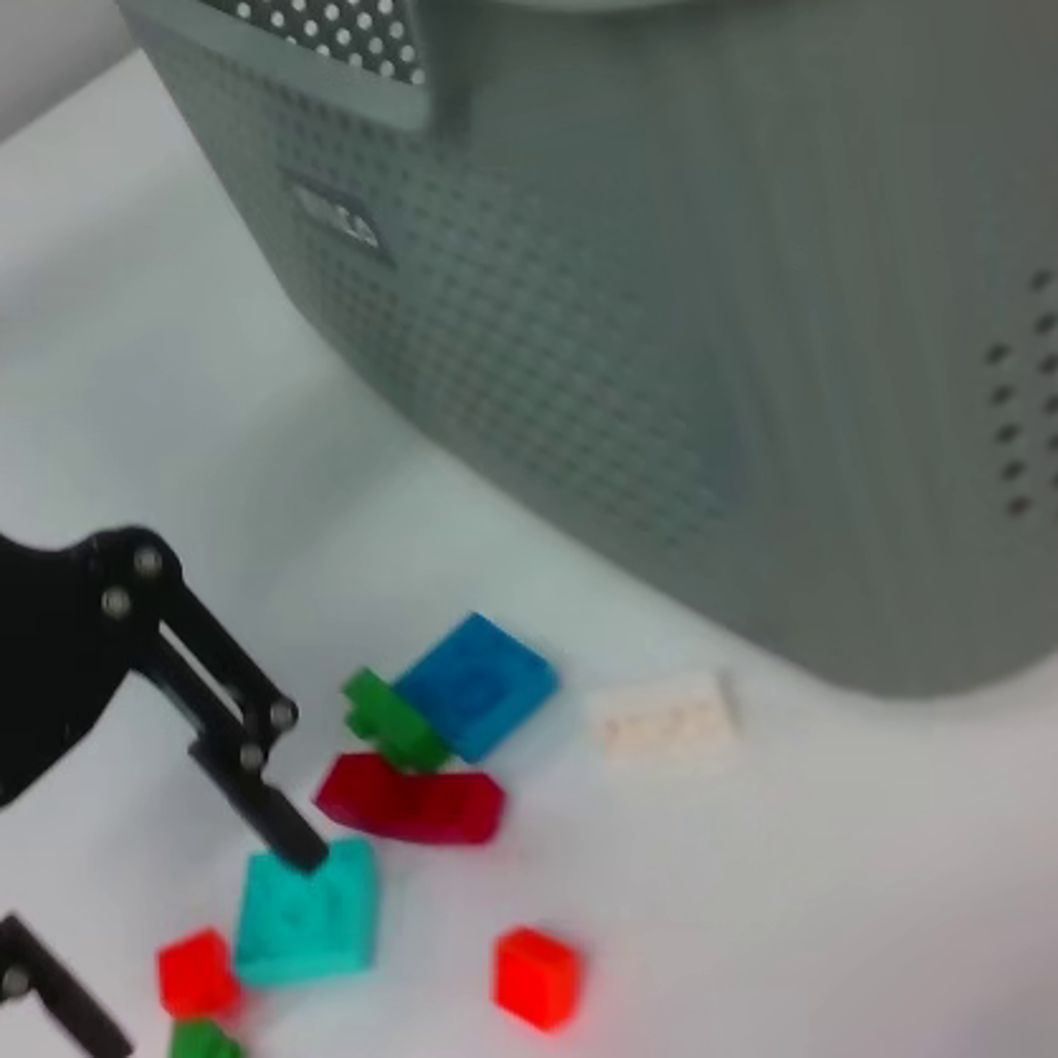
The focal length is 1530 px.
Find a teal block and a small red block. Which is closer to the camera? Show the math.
Teal block: at (307, 909), depth ≈ 35.8 cm
Small red block: at (535, 973), depth ≈ 31.8 cm
Depths: 31.8 < 35.8
Answer: small red block
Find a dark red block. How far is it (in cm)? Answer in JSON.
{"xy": [411, 798], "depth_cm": 37.0}
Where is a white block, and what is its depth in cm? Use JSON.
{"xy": [661, 720], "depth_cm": 35.7}
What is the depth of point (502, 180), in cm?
29.6
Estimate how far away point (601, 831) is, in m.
0.353
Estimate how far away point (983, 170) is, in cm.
24.3
